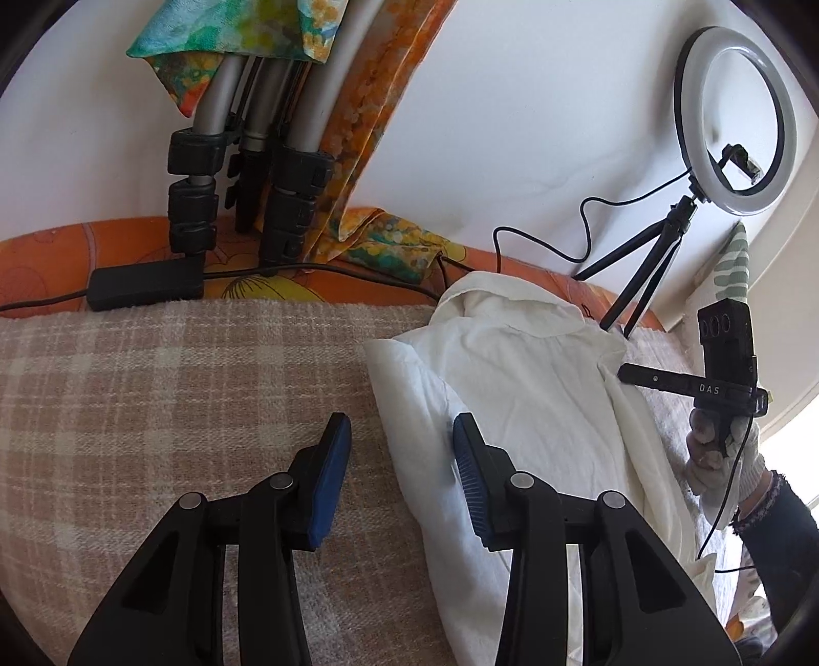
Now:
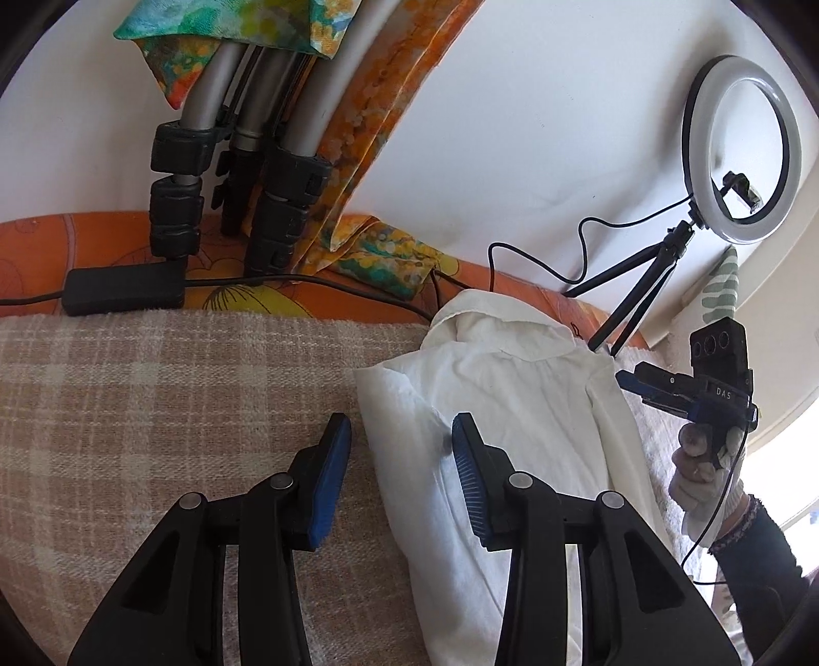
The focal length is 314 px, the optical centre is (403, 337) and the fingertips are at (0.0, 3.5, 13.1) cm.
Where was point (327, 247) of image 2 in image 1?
[336, 237]
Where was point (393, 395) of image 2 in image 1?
[401, 365]
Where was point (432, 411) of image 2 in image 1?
[440, 383]
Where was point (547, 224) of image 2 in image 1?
[549, 207]
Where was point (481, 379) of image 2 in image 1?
[489, 353]
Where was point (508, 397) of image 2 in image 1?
[517, 370]
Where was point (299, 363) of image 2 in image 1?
[314, 342]
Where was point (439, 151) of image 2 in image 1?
[436, 143]
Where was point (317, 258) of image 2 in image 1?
[327, 248]
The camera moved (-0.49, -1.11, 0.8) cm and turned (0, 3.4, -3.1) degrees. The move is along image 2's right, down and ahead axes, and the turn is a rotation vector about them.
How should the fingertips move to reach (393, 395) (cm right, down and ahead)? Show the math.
In image 1: (401, 365)
Lens distortion: small
With the camera's turn undone = (401, 365) rotated by (0, -3.4, 3.1) degrees = (381, 364)
Disparity in y = 364 - 395 = -31 px
Pixels from centre = 364 - 337 = 27 px
Depth = (focal length × move down - pixels from centre × move ahead) / disparity = (314 × (-1.11) - 27 × 0.8) / (-31) = (-348.54 - 21.6) / (-31) = -370.14 / (-31) = 11.9 cm
Right of the camera = (x - centre x) × depth / focal length = (393 - 403) × 11.9 / 314 = -0.4 cm
Down from the camera = (y - centre y) × depth / focal length = (395 - 337) × 11.9 / 314 = 2.2 cm
Offset = (right, down, depth) - fingertips = (-0.4, 2.2, 11.9) - (0.0, 3.5, 13.1) = (-0.4, -1.3, -1.2) cm
Would closing now pinch that exact spot? maybe
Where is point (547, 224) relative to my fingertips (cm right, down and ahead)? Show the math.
In image 1: (549, 207)
Lens distortion: too large to triangulate
Depth ≈ 25.7 cm
Right of the camera ≈ 13.4 cm
Down from the camera ≈ -10.6 cm
Offset = (right, down, depth) - fingertips = (13.4, -10.6, 25.7) - (0.0, 3.5, 13.1) = (13.4, -14.1, 12.6) cm
Would closing now pinch that exact spot? no
